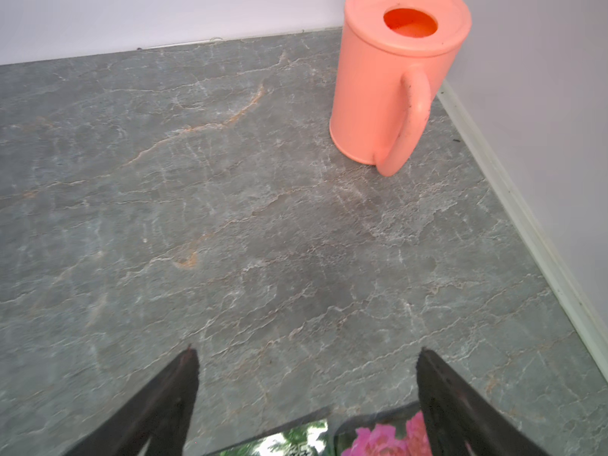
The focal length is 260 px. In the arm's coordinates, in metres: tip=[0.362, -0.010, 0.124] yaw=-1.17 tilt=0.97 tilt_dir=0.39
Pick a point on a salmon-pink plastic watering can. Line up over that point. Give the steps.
Salmon-pink plastic watering can: pixel (403, 38)
Going straight down, the gripper lands at: (304, 370)
Gap right in the picture ≈ 0.066 m
Gap up in the picture ≈ 0.187 m
Picture right, in the arm's axes = (cos(yaw), sin(yaw)) = (cos(-1.17), sin(-1.17)) = (0.390, -0.921)
Picture up, in the arm's axes = (-sin(yaw), cos(yaw)) = (0.921, 0.390)
Move = gap right · picture right + gap up · picture up = 0.066 · (0.390, -0.921) + 0.187 · (0.921, 0.390) = (0.198, 0.012) m
Target = tip + move = (0.362, -0.010) + (0.198, 0.012) = (0.560, 0.002) m
Length of the move = √(0.198² + 0.012²) = 0.198 m
Lined up before moving (within 0.02 m)? 0.198 ≥ 0.02, so no
